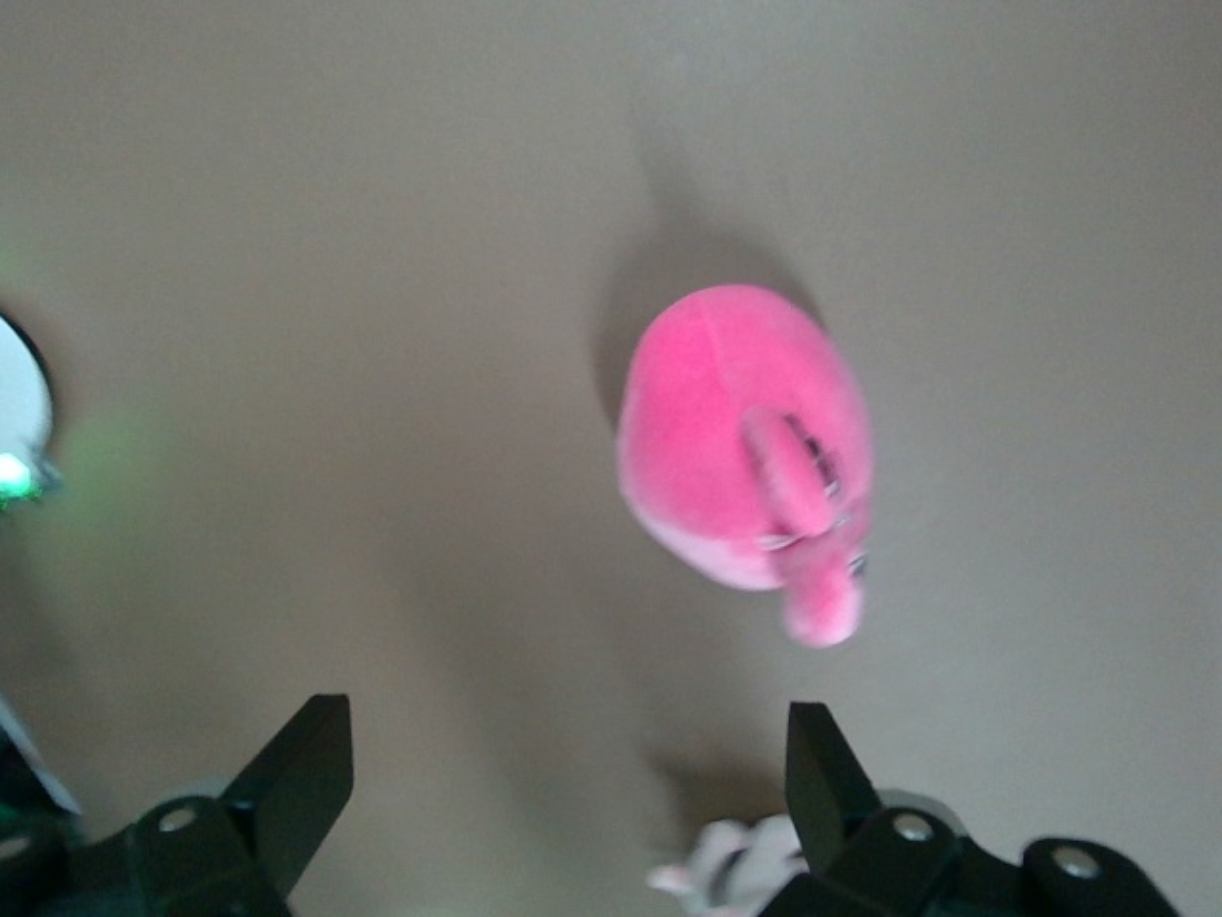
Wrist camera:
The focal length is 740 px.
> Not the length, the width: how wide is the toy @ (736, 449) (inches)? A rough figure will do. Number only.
5
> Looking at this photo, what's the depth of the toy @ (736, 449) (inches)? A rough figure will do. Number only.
15
